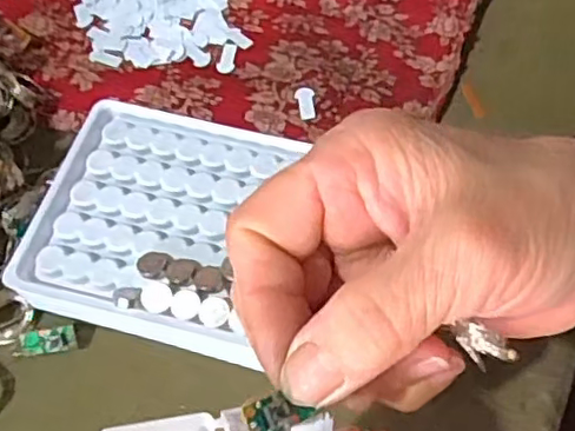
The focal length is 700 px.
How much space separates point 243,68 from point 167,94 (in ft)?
0.132

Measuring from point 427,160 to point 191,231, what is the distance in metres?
0.141

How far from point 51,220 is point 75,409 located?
78 mm

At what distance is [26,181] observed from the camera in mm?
336

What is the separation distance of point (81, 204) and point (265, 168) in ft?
0.257

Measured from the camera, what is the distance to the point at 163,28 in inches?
14.91

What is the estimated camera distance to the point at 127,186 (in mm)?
307

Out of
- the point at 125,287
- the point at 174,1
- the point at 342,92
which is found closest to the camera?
the point at 125,287

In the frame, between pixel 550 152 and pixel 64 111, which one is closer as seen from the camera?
pixel 550 152

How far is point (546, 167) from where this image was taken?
0.177 m

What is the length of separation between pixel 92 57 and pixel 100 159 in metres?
0.087

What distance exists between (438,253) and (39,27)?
30.3 cm

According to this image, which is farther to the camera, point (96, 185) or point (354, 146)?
point (96, 185)

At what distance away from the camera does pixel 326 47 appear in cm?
36.0

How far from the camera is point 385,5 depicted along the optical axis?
1.214 feet

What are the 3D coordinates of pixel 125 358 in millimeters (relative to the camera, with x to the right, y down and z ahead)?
(-67, 60, 298)

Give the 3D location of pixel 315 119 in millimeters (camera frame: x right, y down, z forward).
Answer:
(14, -47, 341)

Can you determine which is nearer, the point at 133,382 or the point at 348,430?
the point at 348,430

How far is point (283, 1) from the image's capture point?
376 mm

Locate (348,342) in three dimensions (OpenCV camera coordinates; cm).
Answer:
(1.5, 3.0, 16.7)

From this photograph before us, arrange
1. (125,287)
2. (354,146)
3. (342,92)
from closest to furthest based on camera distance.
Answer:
(354,146) < (125,287) < (342,92)

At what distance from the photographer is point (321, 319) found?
0.173 metres

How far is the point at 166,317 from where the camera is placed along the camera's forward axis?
271 mm
